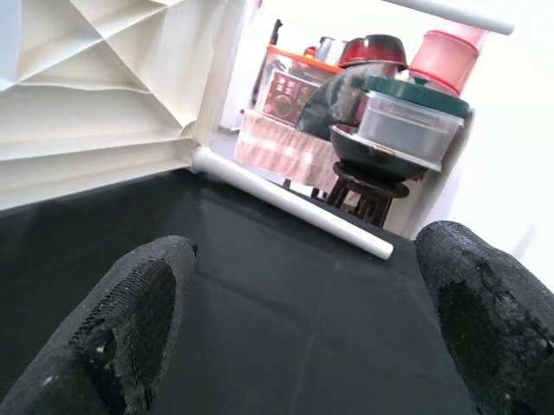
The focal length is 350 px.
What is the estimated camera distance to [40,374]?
0.180 ft

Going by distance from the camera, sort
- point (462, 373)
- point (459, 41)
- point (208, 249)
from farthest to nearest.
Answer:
point (459, 41)
point (208, 249)
point (462, 373)

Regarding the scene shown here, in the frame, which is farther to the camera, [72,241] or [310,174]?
[310,174]

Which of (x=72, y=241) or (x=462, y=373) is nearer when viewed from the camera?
(x=462, y=373)

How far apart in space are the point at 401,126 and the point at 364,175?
0.188 m

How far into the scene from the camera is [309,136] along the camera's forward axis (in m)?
1.396

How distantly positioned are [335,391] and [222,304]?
0.125 meters

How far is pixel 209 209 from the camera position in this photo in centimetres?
51.8

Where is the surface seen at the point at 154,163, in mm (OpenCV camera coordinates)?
(-195, -63, 554)

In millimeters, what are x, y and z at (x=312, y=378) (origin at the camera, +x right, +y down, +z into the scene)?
(28, 139, 277)

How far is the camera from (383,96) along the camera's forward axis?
1.020m

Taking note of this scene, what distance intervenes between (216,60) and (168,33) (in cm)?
12.5

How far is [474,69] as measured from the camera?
1161mm

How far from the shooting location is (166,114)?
1.659 ft

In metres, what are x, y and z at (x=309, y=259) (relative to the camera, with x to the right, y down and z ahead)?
(0.044, 0.077, 0.477)

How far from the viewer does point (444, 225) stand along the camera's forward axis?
0.092 metres

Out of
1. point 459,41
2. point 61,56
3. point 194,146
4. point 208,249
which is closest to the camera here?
point 61,56

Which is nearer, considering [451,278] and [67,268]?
[451,278]

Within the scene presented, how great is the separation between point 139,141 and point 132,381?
0.459 m

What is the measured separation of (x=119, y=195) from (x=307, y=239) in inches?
10.79

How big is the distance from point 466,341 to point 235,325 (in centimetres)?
25.8

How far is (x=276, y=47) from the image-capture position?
1.334 meters

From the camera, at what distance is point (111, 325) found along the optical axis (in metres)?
0.061
